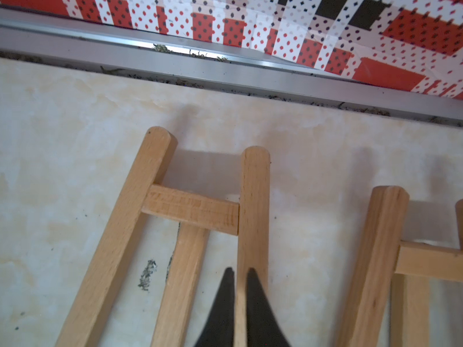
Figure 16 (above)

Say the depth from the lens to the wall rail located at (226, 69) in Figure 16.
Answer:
The range from the camera to the wall rail located at (226, 69) in Figure 16 is 192 millimetres.
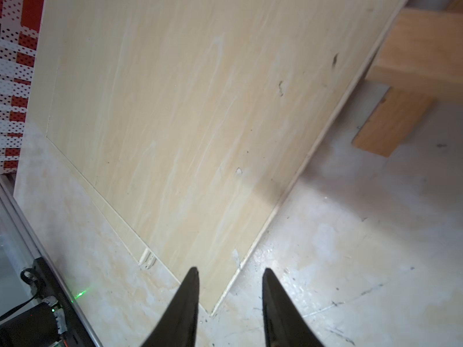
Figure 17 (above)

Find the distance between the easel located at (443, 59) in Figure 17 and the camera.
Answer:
Seen from the camera, the easel located at (443, 59) in Figure 17 lies at a depth of 77 millimetres.
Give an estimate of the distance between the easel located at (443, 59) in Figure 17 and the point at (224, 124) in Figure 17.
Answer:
The vector from the easel located at (443, 59) in Figure 17 to the point at (224, 124) in Figure 17 has a length of 115 millimetres.
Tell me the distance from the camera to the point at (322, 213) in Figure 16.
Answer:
The distance from the camera to the point at (322, 213) in Figure 16 comes out to 164 millimetres.
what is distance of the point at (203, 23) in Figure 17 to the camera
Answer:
The range from the camera to the point at (203, 23) in Figure 17 is 151 millimetres.
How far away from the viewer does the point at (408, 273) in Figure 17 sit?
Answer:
From the lens, the point at (408, 273) in Figure 17 is about 124 millimetres away.
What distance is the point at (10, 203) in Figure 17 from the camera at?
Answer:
In camera coordinates, the point at (10, 203) in Figure 17 has a depth of 403 millimetres.
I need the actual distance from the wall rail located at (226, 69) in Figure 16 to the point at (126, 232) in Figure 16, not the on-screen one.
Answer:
The wall rail located at (226, 69) in Figure 16 and the point at (126, 232) in Figure 16 sit about 160 millimetres from each other.
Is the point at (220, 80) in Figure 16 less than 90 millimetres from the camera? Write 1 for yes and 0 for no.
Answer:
0
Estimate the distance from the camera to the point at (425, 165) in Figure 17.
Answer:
The range from the camera to the point at (425, 165) in Figure 17 is 116 millimetres.
